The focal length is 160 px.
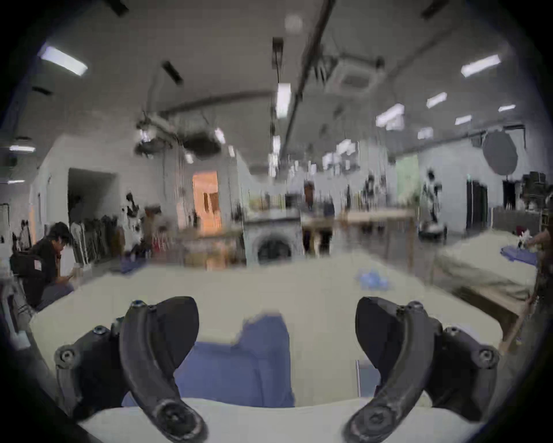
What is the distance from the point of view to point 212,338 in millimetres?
441

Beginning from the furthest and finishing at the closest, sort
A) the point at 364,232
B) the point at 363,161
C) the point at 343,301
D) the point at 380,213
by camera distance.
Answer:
the point at 363,161 > the point at 364,232 > the point at 380,213 > the point at 343,301

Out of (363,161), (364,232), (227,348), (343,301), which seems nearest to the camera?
(227,348)

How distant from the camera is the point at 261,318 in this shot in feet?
1.760

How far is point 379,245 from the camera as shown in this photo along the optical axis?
3.050m

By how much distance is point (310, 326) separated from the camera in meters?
0.489

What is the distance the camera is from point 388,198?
3927 millimetres

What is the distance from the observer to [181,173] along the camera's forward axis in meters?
5.896

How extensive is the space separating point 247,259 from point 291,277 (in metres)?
0.841

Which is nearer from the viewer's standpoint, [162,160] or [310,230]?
[310,230]

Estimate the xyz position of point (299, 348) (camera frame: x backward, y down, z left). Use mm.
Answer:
(-396, 381, -71)

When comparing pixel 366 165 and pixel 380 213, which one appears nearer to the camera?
pixel 380 213

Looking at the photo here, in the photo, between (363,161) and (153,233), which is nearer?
(153,233)

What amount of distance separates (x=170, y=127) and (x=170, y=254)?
354.4 cm

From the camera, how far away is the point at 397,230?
3.986 m

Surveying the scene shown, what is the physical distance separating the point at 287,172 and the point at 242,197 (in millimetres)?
3110

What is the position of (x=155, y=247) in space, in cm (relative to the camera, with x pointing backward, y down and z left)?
(-382.0, 73.8, 342.9)

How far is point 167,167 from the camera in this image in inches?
210.81

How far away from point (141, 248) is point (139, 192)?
2574mm

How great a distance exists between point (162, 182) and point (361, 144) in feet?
27.539

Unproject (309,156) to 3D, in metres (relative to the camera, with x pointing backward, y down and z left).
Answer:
(-8.916, -3.758, -1.918)

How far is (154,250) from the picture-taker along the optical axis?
374.4cm

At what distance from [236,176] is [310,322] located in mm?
6537
